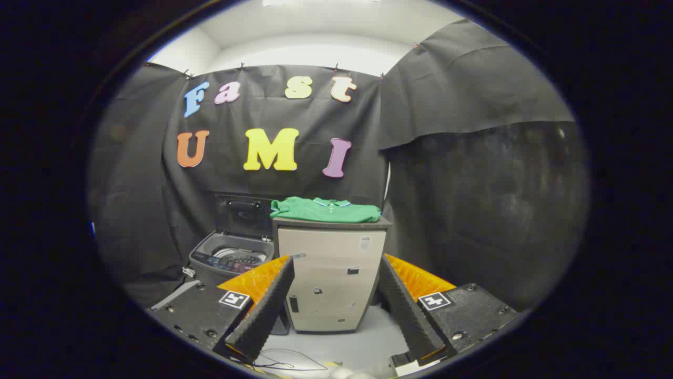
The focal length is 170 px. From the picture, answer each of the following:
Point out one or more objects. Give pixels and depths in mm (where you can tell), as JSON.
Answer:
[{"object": "thin cable", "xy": [294, 360]}, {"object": "grey top-loading washing machine", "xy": [231, 259]}, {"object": "folded green polo shirt", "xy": [326, 210], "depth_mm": 588}, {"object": "beige cabinet", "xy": [331, 273], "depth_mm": 536}]

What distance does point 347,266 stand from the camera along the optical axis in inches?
21.35

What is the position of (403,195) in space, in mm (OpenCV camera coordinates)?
(367, 26, 964)

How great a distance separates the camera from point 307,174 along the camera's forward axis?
108.6 centimetres

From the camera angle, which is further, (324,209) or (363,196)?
(363,196)

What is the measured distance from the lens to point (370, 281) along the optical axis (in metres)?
0.581

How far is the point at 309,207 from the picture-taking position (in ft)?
1.890

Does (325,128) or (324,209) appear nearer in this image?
(324,209)

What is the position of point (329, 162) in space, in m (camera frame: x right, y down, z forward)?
(-0.075, -0.214, 1.106)

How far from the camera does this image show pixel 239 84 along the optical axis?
2.695ft

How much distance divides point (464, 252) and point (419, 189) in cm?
44.0

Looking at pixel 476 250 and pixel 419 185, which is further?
pixel 419 185

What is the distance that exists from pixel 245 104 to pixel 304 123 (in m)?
0.479

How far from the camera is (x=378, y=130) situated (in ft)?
3.568

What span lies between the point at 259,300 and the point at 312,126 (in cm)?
111.6

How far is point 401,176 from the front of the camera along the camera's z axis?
967 mm

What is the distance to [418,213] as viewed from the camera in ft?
2.705

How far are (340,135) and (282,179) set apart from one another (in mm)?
510
